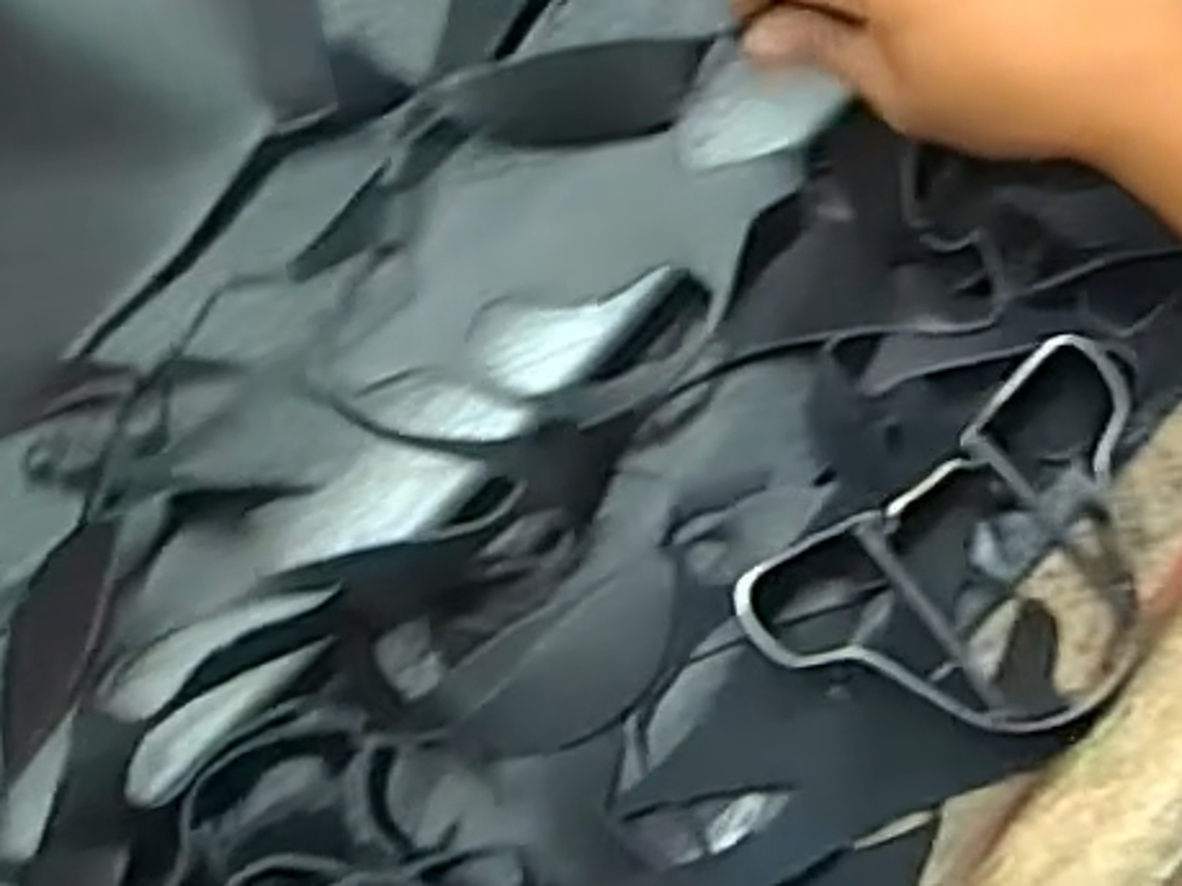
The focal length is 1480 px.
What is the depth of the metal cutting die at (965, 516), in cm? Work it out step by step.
Edges: (731, 595), (1138, 595)
Real size ≈ 12.3 cm
Size in the image = 1138 − 731 = 407 px
Depth = focal length × real size ÷ size in the image = 1480 × 12.3 ÷ 407 = 44.7 cm
